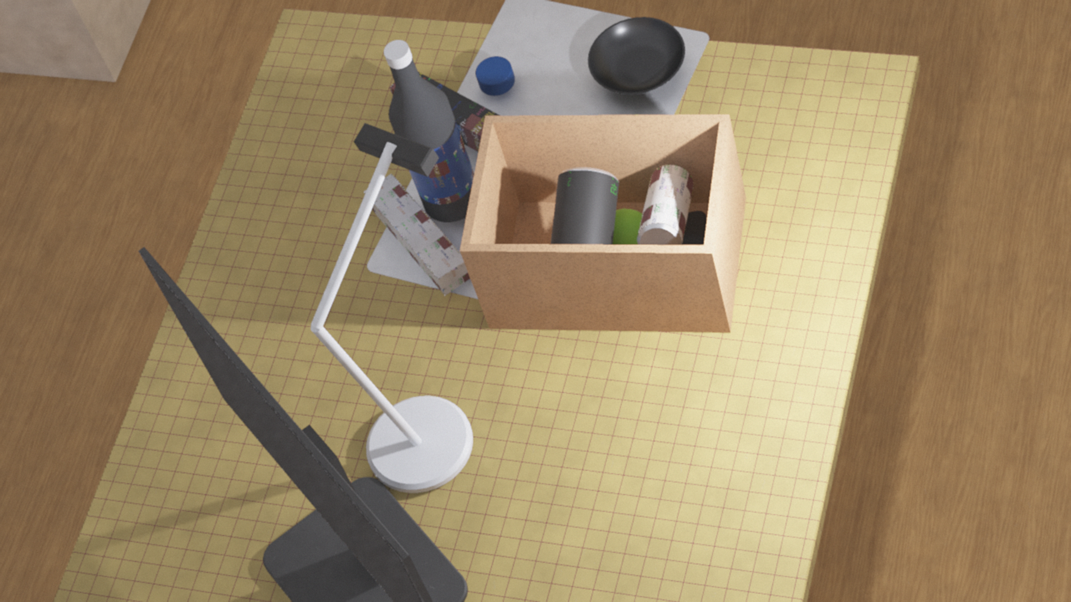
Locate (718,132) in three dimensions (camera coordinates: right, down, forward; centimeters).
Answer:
(21.7, -20.0, 284.6)

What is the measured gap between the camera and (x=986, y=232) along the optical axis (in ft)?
13.038

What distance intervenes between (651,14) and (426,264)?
4.945 ft

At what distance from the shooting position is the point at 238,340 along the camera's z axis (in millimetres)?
3026

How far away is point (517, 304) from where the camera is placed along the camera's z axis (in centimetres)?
290.5

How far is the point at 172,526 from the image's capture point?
289.1 cm

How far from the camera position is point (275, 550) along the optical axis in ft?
9.295

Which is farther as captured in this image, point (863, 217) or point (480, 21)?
point (480, 21)

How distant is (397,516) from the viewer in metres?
2.827

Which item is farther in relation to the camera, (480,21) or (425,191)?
(480,21)

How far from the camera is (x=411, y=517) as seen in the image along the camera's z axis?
111.22 inches

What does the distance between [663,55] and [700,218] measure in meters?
0.276

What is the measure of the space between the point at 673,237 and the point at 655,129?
5.75 inches

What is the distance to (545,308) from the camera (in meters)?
2.902

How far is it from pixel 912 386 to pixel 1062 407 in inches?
9.33

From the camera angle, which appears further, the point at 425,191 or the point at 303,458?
the point at 425,191

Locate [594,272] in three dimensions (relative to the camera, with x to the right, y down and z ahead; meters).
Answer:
(0.069, -0.033, 2.822)
